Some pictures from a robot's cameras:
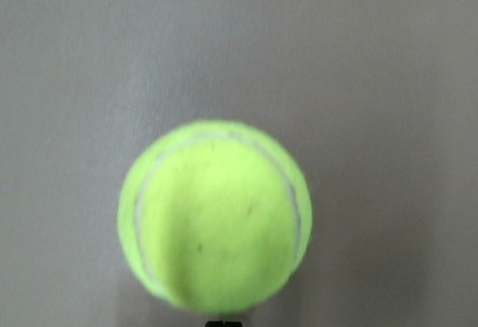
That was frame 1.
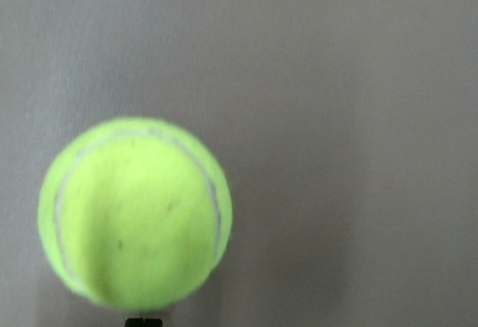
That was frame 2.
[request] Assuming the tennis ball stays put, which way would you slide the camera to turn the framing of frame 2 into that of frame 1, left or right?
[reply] Left
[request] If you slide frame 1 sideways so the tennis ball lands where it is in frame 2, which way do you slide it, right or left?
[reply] Left
